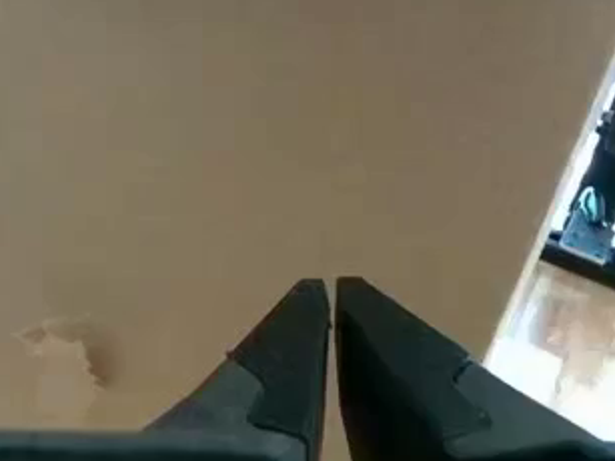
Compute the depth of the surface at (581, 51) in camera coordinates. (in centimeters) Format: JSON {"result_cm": 13.7}
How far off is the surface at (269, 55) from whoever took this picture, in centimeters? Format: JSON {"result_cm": 16.5}
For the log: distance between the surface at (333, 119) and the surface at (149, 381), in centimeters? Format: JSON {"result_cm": 11.0}
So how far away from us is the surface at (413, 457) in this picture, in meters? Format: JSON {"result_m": 0.070}
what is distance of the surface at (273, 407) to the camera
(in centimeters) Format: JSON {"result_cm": 6.4}
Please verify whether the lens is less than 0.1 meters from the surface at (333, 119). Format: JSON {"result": false}
